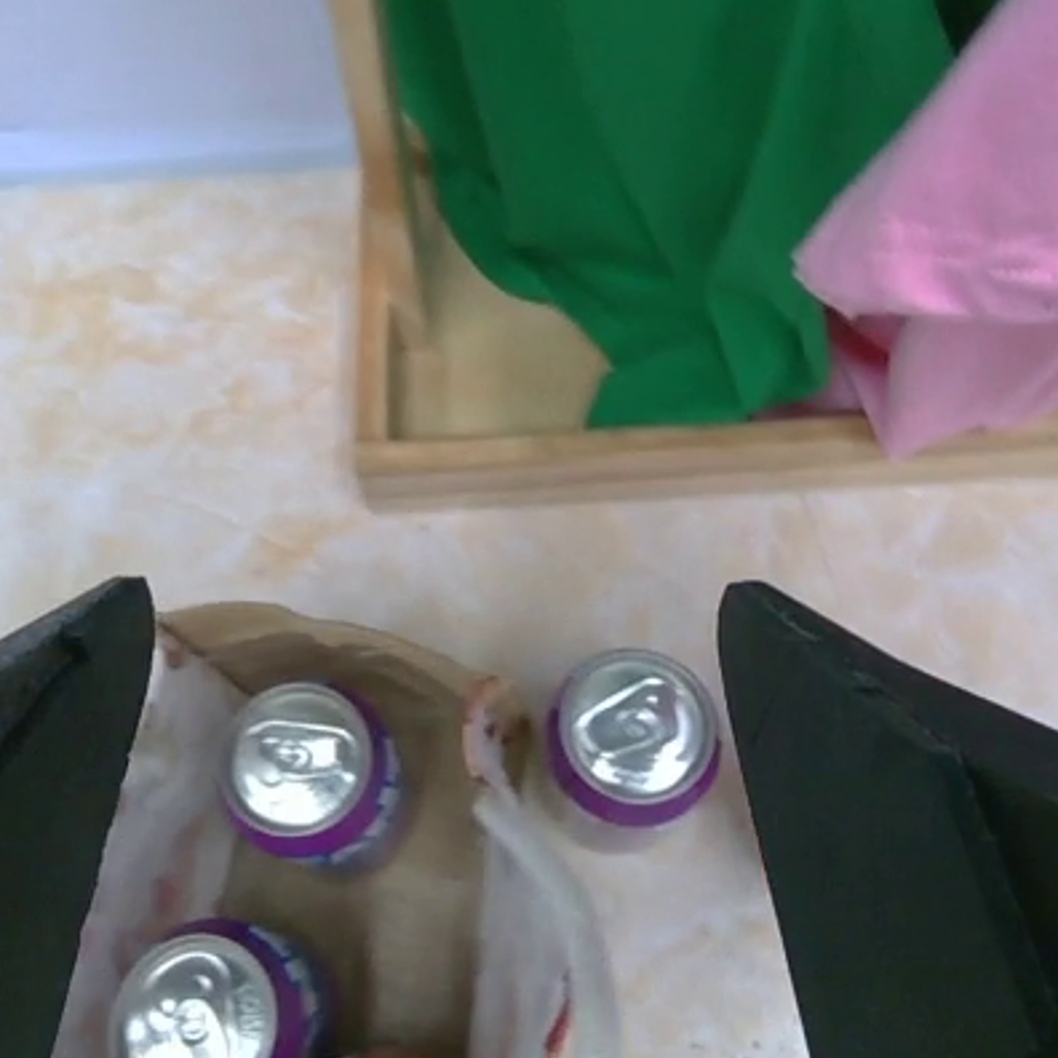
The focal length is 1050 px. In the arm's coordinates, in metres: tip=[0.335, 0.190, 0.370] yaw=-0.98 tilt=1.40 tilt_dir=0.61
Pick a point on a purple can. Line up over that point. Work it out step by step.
Purple can: at (311, 778)
Spot straight below the gripper: (504, 912)
Gap right in the image ~ -0.065 m
Gap up in the image ~ 0.030 m
Image right, in the arm's axes = (cos(yaw), sin(yaw)) = (cos(-0.98), sin(-0.98)) = (0.557, -0.830)
Image up, in the arm's axes = (-sin(yaw), cos(yaw)) = (0.830, 0.557)
Move = gap right * image right + gap up * image up = -0.065 * (0.557, -0.830) + 0.030 * (0.830, 0.557) = (-0.011, 0.071) m
Goal = tip + move = (0.335, 0.190) + (-0.011, 0.071) = (0.324, 0.261) m
Length of the move = sqrt((-0.011)**2 + 0.071**2) = 0.072 m
Already lined up (within 0.02 m)? 0.072 >= 0.02, so no
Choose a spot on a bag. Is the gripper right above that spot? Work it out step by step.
Bag: at (466, 952)
Spot straight below the gripper: (504, 912)
Gap right in the image ~ -0.017 m
Gap up in the image ~ -0.016 m
Image right, in the arm's axes = (cos(yaw), sin(yaw)) = (cos(-0.98), sin(-0.98)) = (0.557, -0.830)
Image up, in the arm's axes = (-sin(yaw), cos(yaw)) = (0.830, 0.557)
Move = gap right * image right + gap up * image up = -0.017 * (0.557, -0.830) + (-0.016) * (0.830, 0.557) = (-0.023, 0.005) m
Goal = tip + move = (0.335, 0.190) + (-0.023, 0.005) = (0.312, 0.195) m
Length of the move = sqrt((-0.023)**2 + 0.005**2) = 0.024 m
Lined up (within 0.02 m)? 0.024 >= 0.02, so no
